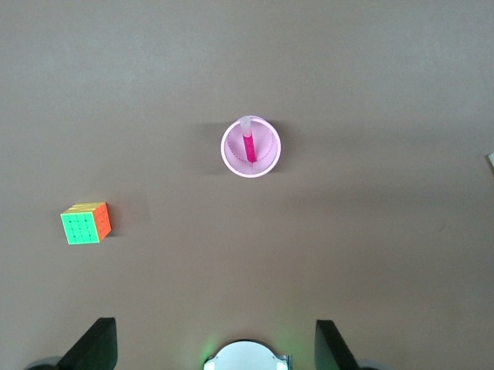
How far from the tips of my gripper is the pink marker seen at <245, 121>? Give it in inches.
Approximately 15.0 inches
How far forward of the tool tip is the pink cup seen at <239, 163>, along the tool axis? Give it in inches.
Approximately 16.5 inches
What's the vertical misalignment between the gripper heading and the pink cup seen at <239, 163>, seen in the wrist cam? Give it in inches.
Up by 4.3 inches
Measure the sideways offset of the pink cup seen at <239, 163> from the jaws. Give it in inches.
Right by 0.5 inches
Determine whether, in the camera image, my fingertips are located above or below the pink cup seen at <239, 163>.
Below
